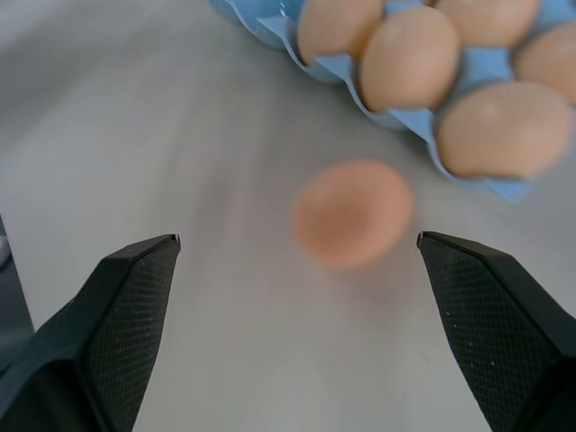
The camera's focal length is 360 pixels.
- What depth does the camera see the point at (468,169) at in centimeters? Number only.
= 16.3
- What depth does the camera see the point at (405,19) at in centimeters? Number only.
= 16.8
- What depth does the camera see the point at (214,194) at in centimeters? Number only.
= 20.0
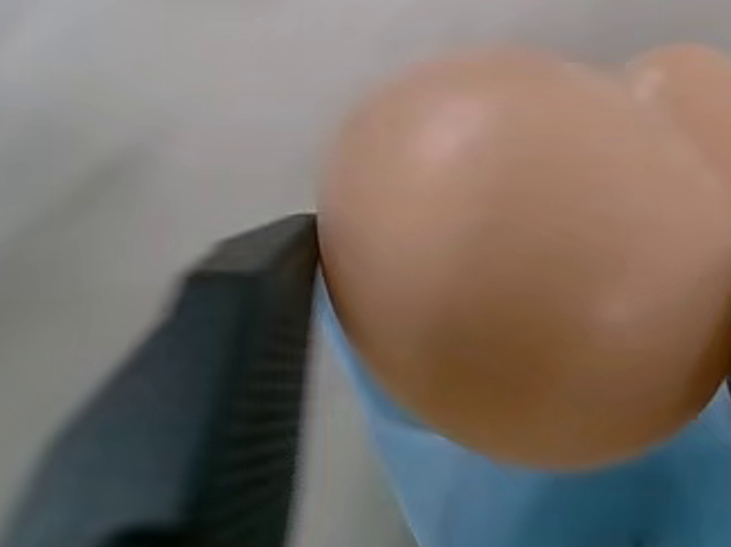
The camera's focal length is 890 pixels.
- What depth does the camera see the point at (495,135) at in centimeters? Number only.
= 8.3
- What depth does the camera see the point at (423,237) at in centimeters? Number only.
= 8.2
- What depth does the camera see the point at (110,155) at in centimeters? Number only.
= 22.7
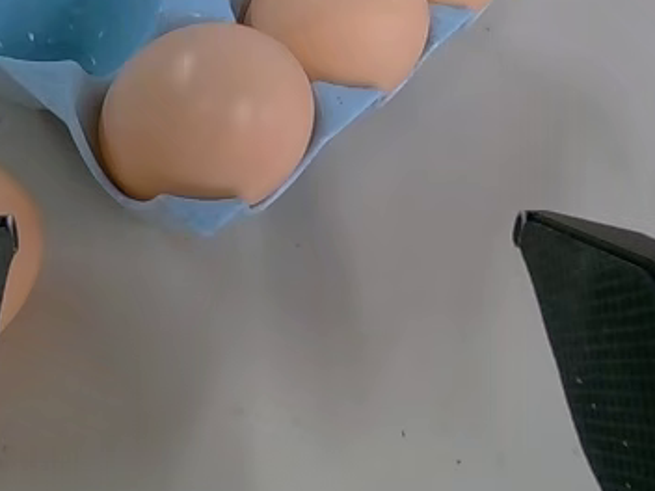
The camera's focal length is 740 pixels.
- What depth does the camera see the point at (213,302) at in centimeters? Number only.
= 15.6
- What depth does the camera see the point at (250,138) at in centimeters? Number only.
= 14.0
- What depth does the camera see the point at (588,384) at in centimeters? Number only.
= 9.1
